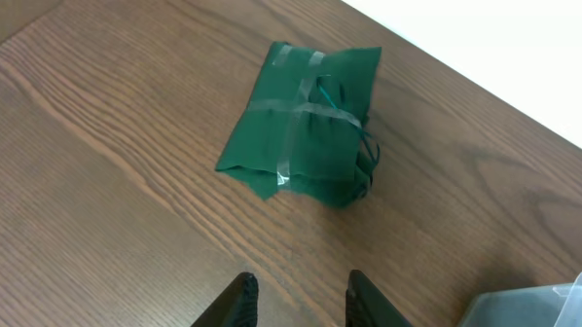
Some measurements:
Do you need to move left to be aligned with the container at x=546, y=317?

No.

How far does the arm still need to advance before the fingertips are even with the container?

About 0.077 m.

How much up-down offset separates the container from the TCP's approach line in the tool frame?

Down: 0.108 m.

